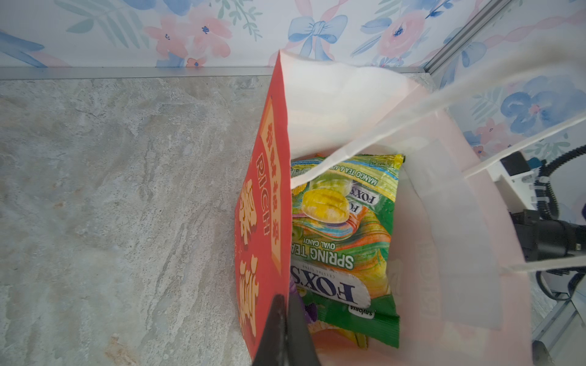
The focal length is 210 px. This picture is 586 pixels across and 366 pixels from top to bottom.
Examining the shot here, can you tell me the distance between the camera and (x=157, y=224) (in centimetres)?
30.6

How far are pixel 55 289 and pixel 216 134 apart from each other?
0.951 feet

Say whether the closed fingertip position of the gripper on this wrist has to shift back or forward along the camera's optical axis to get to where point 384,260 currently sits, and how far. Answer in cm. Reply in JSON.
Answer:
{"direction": "forward", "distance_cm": 7.5}

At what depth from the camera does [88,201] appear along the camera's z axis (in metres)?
0.29

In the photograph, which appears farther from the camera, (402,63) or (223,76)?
(402,63)

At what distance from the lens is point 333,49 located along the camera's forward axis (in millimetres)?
526

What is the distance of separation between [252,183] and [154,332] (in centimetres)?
25.6

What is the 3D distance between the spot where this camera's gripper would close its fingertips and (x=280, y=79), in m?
0.10

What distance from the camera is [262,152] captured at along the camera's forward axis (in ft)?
0.41

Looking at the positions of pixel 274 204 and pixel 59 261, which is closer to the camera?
pixel 274 204

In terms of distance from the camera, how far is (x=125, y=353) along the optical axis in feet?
0.83

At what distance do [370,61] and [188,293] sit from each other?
702mm

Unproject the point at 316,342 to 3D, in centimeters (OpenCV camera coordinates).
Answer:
(2.6, 13.8, 19.5)

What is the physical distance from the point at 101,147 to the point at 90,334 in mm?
239

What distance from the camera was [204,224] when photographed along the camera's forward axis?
326mm

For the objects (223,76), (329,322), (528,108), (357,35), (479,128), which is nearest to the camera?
(329,322)

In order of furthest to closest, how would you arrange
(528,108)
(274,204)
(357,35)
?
1. (528,108)
2. (357,35)
3. (274,204)

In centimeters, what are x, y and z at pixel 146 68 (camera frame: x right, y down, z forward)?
(-26.7, -20.9, 38.5)

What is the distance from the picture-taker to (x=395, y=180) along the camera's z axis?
0.599 feet

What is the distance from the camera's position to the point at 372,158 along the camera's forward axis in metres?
0.20

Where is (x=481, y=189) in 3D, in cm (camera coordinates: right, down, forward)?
(14.3, 0.2, 15.1)

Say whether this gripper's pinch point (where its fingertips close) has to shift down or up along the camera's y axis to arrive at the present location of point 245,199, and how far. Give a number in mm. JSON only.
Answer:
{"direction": "up", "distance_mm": 40}

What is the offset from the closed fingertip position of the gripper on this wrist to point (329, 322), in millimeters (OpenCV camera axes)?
(41, 72, 105)

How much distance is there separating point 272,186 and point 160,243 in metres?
0.28

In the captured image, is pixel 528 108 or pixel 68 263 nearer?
pixel 68 263

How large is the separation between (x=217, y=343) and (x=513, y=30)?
95.3 cm

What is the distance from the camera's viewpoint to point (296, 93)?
144 millimetres
